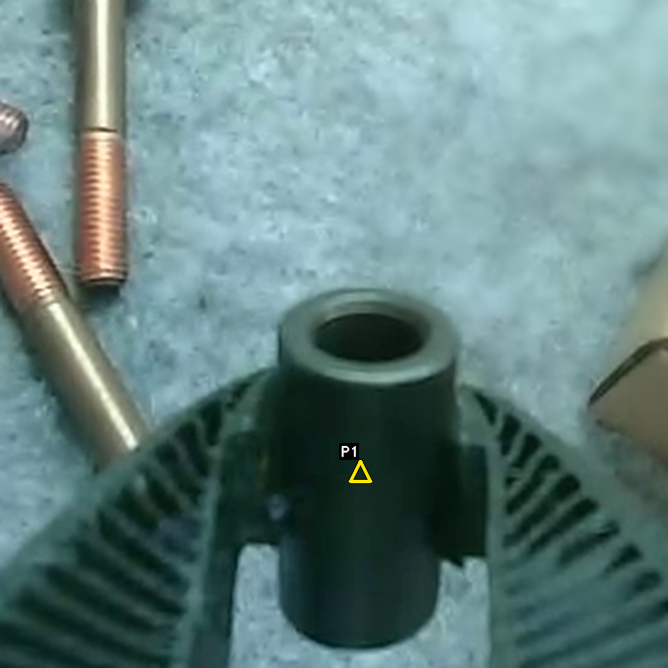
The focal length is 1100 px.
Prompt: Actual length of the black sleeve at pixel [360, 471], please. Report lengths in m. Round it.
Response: 0.04 m

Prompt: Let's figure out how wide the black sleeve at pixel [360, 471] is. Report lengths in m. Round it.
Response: 0.02 m

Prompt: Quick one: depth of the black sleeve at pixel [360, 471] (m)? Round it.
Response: 0.11 m

